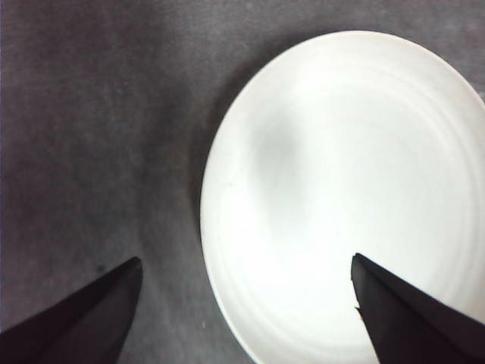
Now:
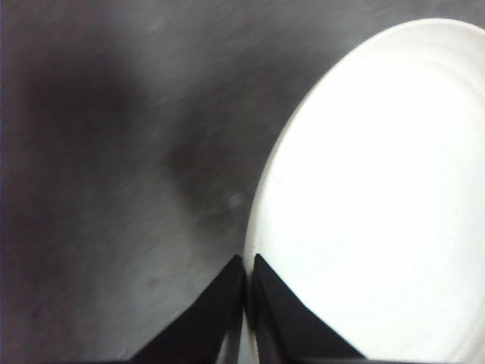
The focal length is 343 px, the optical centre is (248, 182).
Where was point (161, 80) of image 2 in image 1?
out of view
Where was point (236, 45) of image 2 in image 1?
out of view
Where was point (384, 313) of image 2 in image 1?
out of view
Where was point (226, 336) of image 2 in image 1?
on the gripper
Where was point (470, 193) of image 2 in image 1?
out of view
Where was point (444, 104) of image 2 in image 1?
out of view
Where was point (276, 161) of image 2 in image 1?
moved
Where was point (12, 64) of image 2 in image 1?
out of view
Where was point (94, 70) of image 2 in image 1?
out of view
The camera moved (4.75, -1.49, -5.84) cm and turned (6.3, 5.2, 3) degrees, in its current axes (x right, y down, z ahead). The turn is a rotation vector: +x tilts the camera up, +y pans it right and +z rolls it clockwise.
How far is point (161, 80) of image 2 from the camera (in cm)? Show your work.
Match in image 1: out of view, so can't triangulate
Depth by eye: about 27.3 cm
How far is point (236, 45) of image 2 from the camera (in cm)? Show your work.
Match in image 1: out of view, so can't triangulate
Depth by eye: about 30.2 cm
